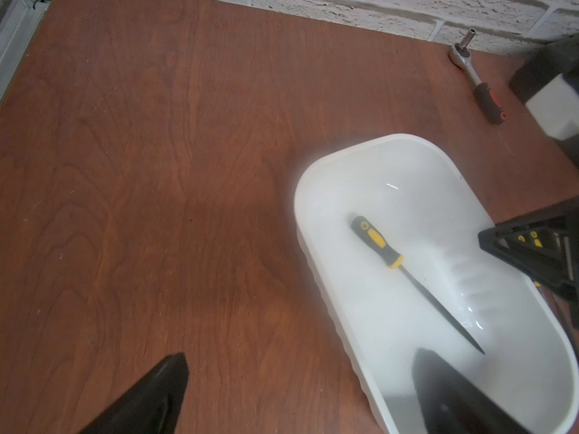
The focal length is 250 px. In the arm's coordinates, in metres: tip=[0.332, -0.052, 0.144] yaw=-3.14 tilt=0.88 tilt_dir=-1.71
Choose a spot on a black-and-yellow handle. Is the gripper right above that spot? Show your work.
Black-and-yellow handle: pixel (362, 226)
Where the gripper would land: (279, 341)
Offset right in the image: about 0.085 m
Offset up in the image: about 0.104 m
Image right, in the arm's axes = (cos(yaw), sin(yaw)) = (cos(-3.14), sin(-3.14)) = (-1.000, -0.002)
Image up, in the arm's axes = (-sin(yaw), cos(yaw)) = (0.002, -1.000)
Move = offset right * image right + offset up * image up = 0.085 * (-1.000, -0.002) + 0.104 * (0.002, -1.000) = (-0.085, -0.104) m
Target = tip + move = (0.332, -0.052) + (-0.085, -0.104) = (0.247, -0.156) m
Distance to move = sqrt((-0.085)^2 + (-0.104)^2) = 0.134 m
Lined up (within 0.02 m)? 0.134 >= 0.02, so no
